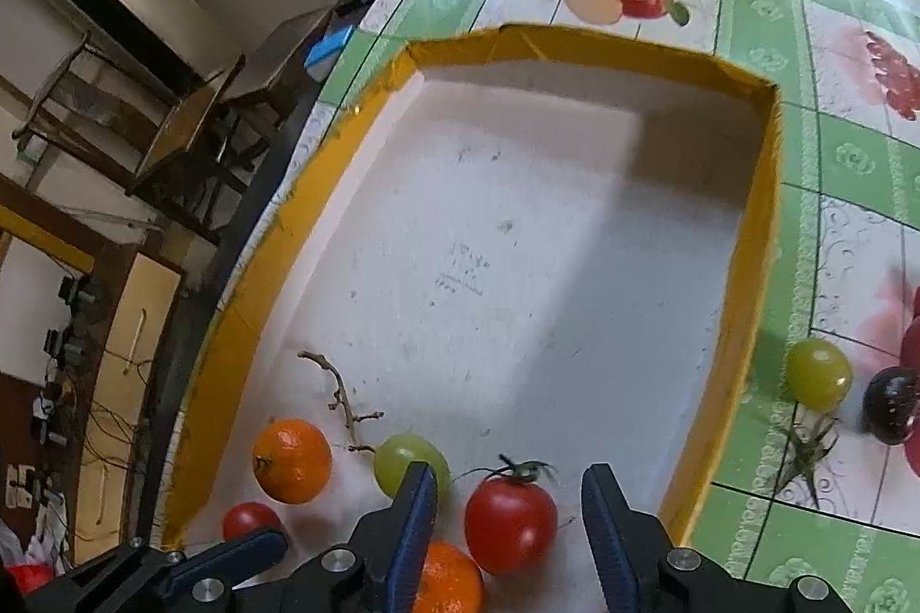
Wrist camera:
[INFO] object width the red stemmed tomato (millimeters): 31
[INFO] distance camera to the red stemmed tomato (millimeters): 135
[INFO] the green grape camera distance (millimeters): 127
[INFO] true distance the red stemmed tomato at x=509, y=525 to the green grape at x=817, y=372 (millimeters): 115
